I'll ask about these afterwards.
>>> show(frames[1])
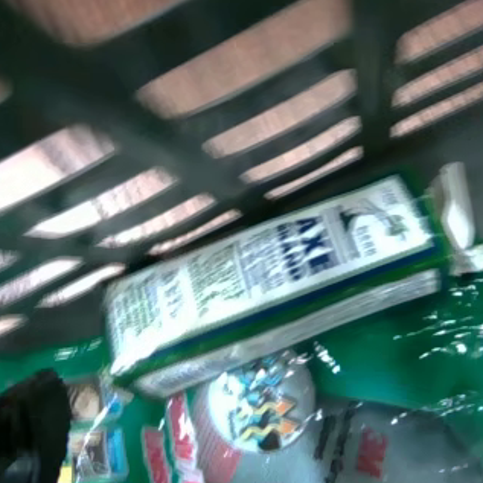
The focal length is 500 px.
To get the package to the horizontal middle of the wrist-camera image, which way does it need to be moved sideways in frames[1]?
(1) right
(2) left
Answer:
(2)
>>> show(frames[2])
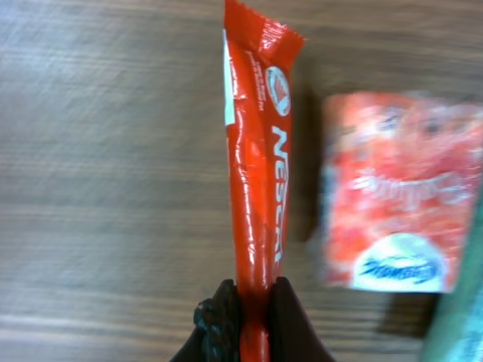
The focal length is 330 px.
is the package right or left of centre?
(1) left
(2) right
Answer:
(2)
